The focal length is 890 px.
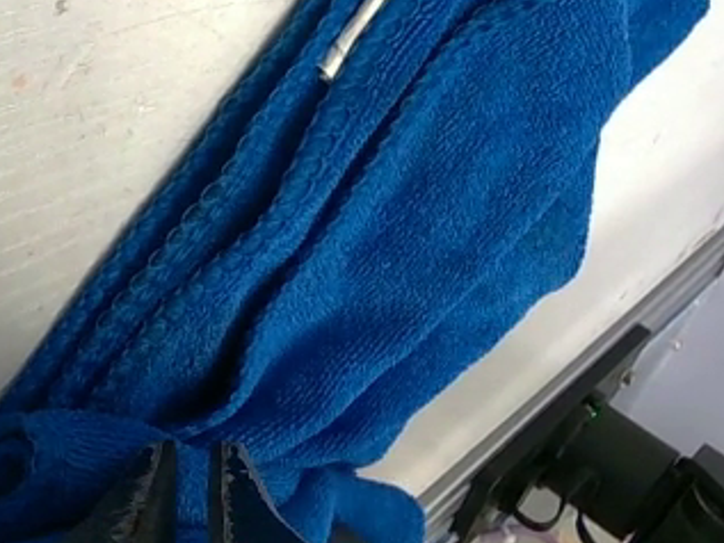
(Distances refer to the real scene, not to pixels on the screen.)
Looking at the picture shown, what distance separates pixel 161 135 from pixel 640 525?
45.7cm

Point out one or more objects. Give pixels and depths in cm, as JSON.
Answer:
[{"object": "white label", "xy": [368, 3], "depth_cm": 14.3}]

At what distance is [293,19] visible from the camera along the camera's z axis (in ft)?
0.45

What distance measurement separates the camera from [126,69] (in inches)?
4.55

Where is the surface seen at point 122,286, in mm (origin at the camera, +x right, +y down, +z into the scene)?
(-38, 2, 137)

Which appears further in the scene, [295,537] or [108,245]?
[108,245]

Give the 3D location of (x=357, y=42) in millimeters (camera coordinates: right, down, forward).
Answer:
(-1, -37, 145)

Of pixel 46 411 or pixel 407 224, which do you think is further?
pixel 407 224

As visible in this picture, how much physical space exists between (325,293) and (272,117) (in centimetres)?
4.2

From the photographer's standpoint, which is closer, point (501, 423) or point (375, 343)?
point (375, 343)

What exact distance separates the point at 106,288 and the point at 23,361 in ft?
0.06

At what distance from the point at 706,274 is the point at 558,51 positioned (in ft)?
1.91

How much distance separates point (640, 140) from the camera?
0.35 meters

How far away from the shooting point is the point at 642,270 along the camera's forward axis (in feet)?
1.73

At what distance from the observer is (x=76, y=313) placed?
0.13 metres

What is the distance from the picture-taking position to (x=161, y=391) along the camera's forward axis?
147 millimetres

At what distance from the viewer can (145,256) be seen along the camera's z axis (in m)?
0.14

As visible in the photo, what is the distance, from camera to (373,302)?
0.598 feet
